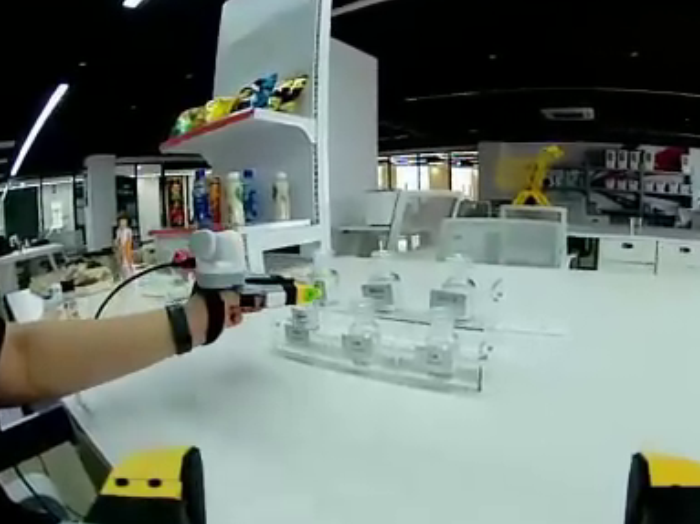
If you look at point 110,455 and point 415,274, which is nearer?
point 110,455

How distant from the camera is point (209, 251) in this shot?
1.525 ft

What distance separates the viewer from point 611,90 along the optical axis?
3.88 meters

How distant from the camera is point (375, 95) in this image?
380.6 centimetres

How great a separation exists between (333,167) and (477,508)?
3301 mm

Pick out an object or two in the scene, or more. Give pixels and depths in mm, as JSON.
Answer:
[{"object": "rack", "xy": [382, 362], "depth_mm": 510}]

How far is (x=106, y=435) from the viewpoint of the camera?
1.182 feet

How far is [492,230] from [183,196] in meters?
1.24

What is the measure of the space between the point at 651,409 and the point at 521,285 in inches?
25.44

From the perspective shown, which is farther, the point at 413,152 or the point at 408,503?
the point at 413,152

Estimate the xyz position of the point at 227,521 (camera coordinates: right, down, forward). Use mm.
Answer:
(-110, 208, 252)

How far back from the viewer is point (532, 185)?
252.5 cm

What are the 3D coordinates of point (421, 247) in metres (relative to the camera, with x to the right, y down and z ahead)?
(0.358, -0.074, 1.920)

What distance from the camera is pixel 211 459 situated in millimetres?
338

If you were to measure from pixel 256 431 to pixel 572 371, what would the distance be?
41.8cm

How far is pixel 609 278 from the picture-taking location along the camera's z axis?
3.161ft

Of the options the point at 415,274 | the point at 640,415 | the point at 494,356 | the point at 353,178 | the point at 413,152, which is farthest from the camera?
the point at 413,152

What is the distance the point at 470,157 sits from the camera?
5.41m
